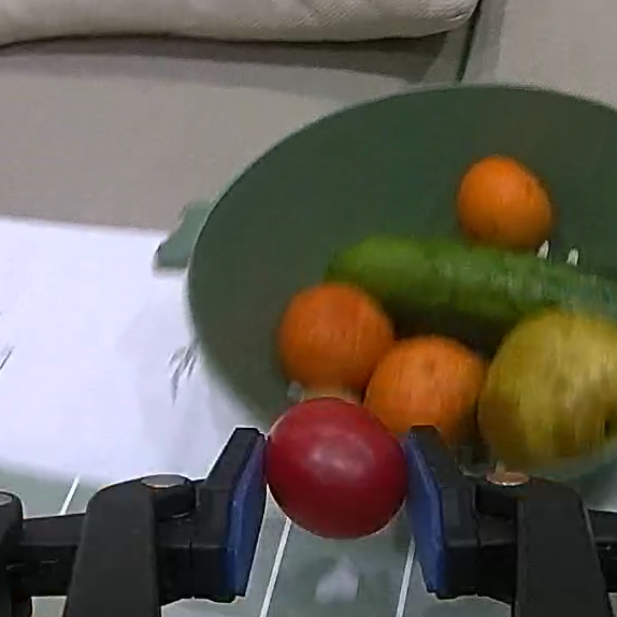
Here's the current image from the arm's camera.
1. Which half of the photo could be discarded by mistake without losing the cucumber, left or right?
Left
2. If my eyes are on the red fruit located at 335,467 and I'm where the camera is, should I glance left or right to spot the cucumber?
Right
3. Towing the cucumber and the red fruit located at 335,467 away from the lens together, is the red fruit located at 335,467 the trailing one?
Yes
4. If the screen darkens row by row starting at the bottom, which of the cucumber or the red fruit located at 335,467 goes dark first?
The red fruit
